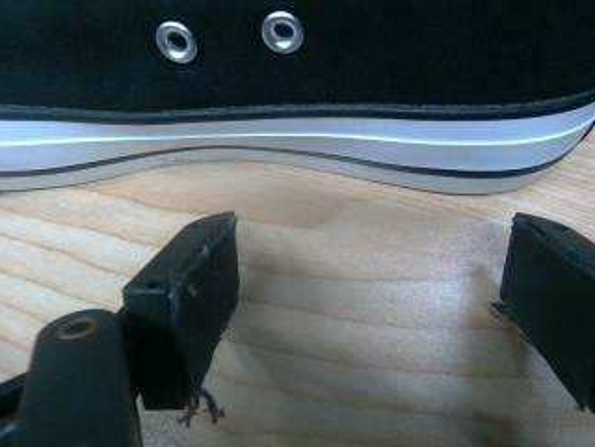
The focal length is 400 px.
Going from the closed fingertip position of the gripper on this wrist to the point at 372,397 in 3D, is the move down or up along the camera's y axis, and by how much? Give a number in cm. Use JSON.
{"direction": "down", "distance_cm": 3.2}

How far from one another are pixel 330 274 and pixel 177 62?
6.2 centimetres

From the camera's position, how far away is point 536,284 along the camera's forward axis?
0.076 meters

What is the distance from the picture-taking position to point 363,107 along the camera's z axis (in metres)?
0.094

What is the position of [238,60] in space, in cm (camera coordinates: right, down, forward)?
(-1.2, -3.5, 8.8)

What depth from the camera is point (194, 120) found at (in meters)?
0.102

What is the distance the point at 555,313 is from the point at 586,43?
0.055 meters

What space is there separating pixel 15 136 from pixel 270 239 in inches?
2.72

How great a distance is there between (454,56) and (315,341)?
72mm

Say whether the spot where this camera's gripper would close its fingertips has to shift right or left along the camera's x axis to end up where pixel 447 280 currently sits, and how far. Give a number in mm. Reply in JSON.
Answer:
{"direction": "right", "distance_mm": 22}

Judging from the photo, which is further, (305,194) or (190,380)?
(305,194)

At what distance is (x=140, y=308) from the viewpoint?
65 mm

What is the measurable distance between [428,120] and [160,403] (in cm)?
8.0

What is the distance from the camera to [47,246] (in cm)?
11.9

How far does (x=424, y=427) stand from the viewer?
8.8cm

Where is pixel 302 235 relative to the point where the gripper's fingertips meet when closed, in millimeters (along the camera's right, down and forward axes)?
(-17, -5, 3)

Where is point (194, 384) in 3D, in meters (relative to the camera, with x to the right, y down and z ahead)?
(-0.017, 0.027, 0.070)

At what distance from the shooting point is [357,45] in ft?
0.270

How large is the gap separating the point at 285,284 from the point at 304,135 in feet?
0.128

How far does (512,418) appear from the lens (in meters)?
0.087

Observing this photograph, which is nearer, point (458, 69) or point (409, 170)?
point (458, 69)

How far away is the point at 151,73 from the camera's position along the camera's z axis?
0.306 feet

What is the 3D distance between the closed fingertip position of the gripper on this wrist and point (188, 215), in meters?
0.051

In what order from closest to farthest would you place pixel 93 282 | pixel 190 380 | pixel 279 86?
pixel 190 380
pixel 279 86
pixel 93 282

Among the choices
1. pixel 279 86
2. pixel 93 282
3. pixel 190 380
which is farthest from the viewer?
pixel 93 282

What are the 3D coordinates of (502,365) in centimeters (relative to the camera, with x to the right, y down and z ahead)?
(4.9, 3.4, 9.3)

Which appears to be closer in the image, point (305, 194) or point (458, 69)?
point (458, 69)
